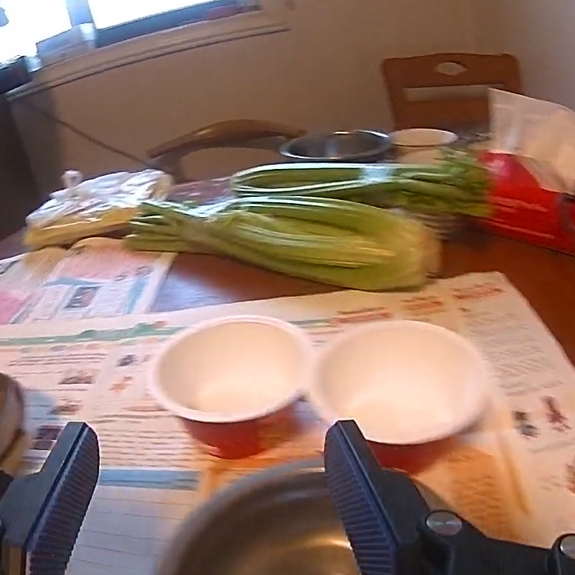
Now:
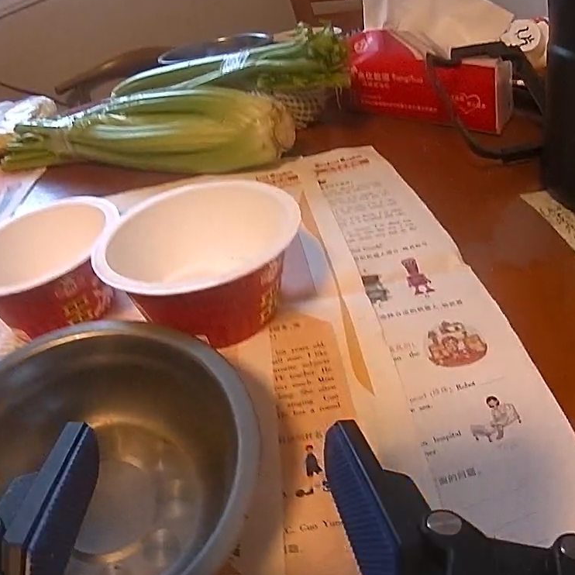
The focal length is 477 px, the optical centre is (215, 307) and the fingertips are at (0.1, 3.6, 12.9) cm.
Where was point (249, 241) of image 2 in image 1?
[441, 389]
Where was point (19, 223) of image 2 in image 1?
[200, 335]
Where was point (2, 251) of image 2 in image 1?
[190, 365]
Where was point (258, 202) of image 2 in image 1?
[447, 351]
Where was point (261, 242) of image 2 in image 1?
[452, 392]
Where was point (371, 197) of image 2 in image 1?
[510, 330]
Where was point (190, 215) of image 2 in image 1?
[383, 356]
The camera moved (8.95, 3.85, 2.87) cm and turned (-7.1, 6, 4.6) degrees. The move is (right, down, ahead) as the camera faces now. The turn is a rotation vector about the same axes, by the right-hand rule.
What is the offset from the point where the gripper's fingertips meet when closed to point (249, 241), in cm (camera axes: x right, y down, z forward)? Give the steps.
In image 1: (441, 389)
Lens distortion: too large to triangulate
Estimated depth: about 27.6 cm
Right of the camera = (x - centre x) * depth / focal length = (249 - 215) * 27.6 / 477 = 2.0 cm
Down from the camera = (y - centre y) * depth / focal length = (241 - 307) * 27.6 / 477 = -3.8 cm
Offset = (right, down, depth) - fingertips = (2.0, -3.8, 27.6) - (0.1, 3.6, 12.9) = (1.9, -7.4, 14.7) cm
Between the fingers? no
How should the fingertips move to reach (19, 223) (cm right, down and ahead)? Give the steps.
In image 1: (200, 335)
Lens distortion: too large to triangulate
Estimated depth: about 30.6 cm
Right of the camera: about -13.5 cm
Down from the camera: about -5.8 cm
Offset = (right, down, depth) - fingertips = (-13.5, -5.8, 30.6) - (0.1, 3.6, 12.9) = (-13.6, -9.4, 17.7) cm
Between the fingers? no
